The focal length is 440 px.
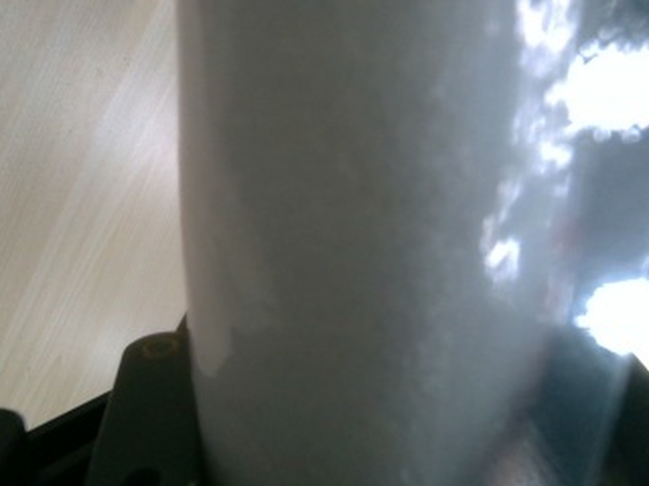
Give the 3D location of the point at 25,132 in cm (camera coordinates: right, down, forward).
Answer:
(-12.6, -4.7, 17.9)

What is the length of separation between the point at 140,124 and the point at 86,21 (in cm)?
7.9

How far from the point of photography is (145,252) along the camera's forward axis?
0.343 metres

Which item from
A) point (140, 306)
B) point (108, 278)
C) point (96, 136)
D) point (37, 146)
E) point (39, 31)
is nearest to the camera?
point (39, 31)

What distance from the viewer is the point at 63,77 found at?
184 millimetres

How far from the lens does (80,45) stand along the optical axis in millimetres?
184

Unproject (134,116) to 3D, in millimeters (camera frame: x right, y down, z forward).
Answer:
(-108, -72, 246)

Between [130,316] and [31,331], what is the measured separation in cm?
12.6

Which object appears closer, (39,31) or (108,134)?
(39,31)

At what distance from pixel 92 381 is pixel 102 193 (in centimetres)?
20.3

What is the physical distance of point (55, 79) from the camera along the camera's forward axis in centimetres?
18.1

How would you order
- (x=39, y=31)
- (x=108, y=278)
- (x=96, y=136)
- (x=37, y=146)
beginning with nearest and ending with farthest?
(x=39, y=31) → (x=37, y=146) → (x=96, y=136) → (x=108, y=278)

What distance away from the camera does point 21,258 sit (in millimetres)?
215

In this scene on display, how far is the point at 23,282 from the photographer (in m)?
0.226

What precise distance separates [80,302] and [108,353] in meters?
0.104

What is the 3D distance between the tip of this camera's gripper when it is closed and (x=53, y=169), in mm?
170

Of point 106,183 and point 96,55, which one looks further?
point 106,183

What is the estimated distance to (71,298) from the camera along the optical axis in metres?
0.278

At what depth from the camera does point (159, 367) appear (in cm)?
7.1

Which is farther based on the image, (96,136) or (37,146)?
(96,136)

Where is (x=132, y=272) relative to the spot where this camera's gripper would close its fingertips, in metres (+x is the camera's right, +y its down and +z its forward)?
(-0.156, 0.015, 0.229)

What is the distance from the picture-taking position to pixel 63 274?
0.257m

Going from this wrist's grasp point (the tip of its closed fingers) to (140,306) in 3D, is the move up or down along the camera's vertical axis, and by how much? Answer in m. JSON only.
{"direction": "down", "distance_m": 0.049}

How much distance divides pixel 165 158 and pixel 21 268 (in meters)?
0.119

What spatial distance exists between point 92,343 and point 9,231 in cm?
16.3

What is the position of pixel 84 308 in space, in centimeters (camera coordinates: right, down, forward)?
(-16.7, 4.6, 29.8)
